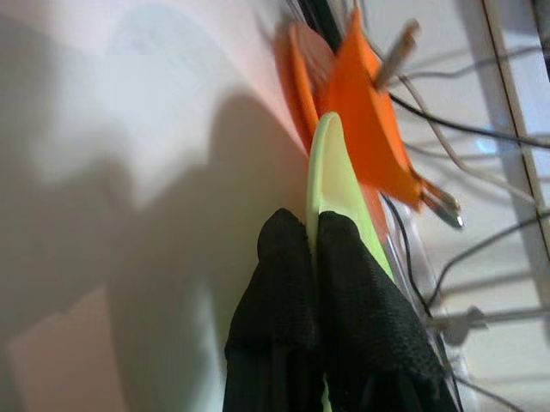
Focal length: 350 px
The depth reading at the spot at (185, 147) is 13 cm.
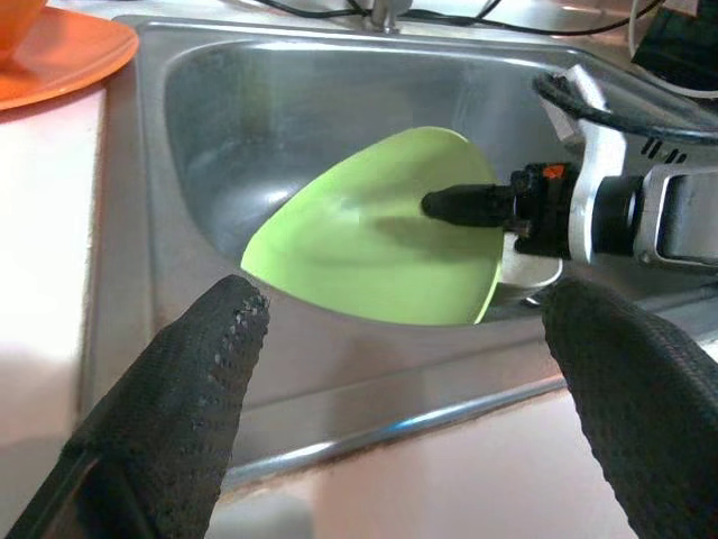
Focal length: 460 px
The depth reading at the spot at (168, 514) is 6 cm.
